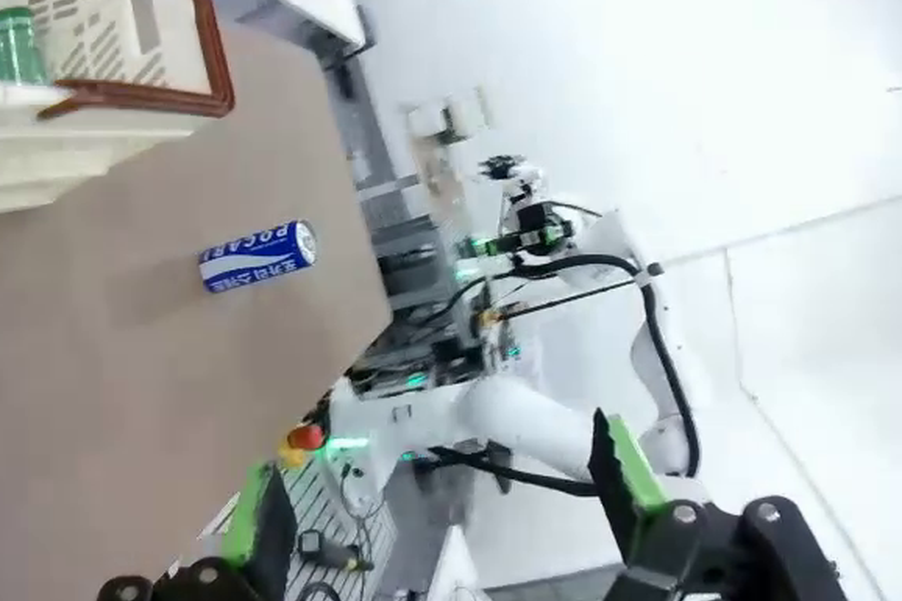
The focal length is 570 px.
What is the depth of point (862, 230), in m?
2.897
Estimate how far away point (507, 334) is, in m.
2.993
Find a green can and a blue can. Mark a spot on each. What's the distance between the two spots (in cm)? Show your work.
Green can: at (8, 46), depth ≈ 33.4 cm
Blue can: at (275, 252), depth ≈ 57.8 cm
Offset across the image ≈ 22.8 cm
Depth offset = 57.8 - 33.4 = 24.4 cm
Total distance = √(offset across the image² + depth offset²) = √(22.8² + 24.4²) = 33.4 cm
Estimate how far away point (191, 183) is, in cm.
62.4
